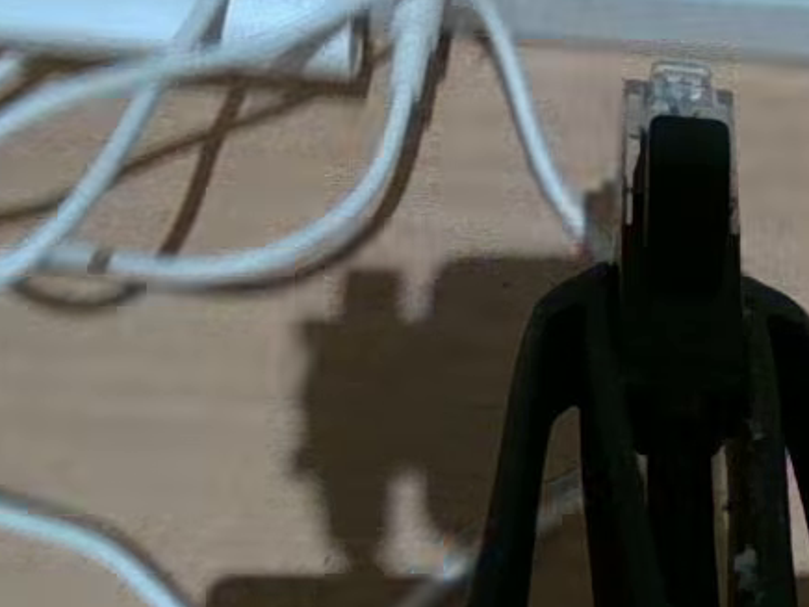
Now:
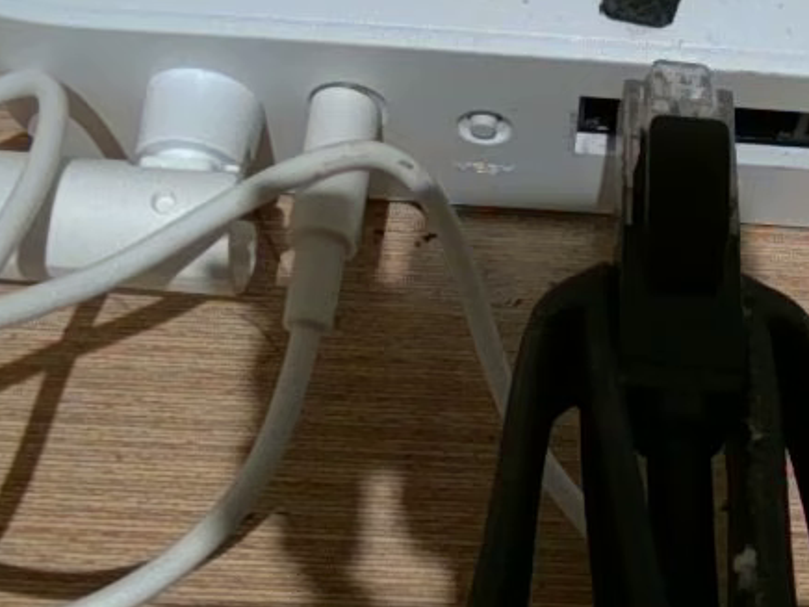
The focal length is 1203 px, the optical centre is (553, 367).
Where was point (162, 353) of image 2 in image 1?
[290, 126]
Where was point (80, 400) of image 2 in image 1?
[229, 167]
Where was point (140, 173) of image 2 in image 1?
out of view
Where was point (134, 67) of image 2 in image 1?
out of view
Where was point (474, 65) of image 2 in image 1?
out of view
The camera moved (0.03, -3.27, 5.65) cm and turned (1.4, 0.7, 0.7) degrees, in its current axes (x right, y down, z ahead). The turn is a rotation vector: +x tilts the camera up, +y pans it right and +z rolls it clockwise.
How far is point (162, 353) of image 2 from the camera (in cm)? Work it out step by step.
Match in image 1: (290, 126)
Lens distortion: small
Corrected for the turn = (290, 126) rotated by (-1.4, -0.7, -0.7) degrees = (273, 159)
Parallax in y = 159 - 353 = -194 px
Pixels from centre = 159 - 367 = -208 px
Depth = (focal length * move down - pixels from centre * move ahead) / parallax = (1203 * (-3.27) - (-208) * 5.65) / (-194) = (-3933.81 - (-1175.2)) / (-194) = -2758.61 / (-194) = 14.2 cm
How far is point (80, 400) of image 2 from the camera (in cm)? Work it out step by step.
Match in image 1: (229, 167)
Lens distortion: small
Corrected for the turn = (229, 167) rotated by (-1.4, -0.7, -0.7) degrees = (212, 201)
Parallax in y = 201 - 400 = -199 px
Pixels from centre = 201 - 367 = -166 px
Depth = (focal length * move down - pixels from centre * move ahead) / parallax = (1203 * (-3.27) - (-166) * 5.65) / (-199) = (-3933.81 - (-937.9)) / (-199) = -2995.91 / (-199) = 15.1 cm
